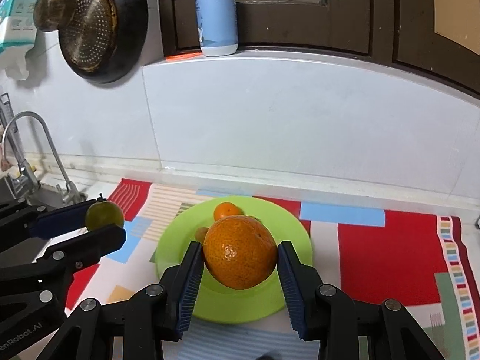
Seen from the camera, the yellow-green fruit near (106, 212) lies at a depth of 0.12 m.
The nearer to the camera, of the green plate near (223, 304) and the small orange fruit near (240, 247), is the small orange fruit.
Edge to edge, the small orange fruit near (240, 247) spans 0.04 m.
A straight line from the green plate near (223, 304) to the small orange fruit near (240, 247) would be 0.18 m long.
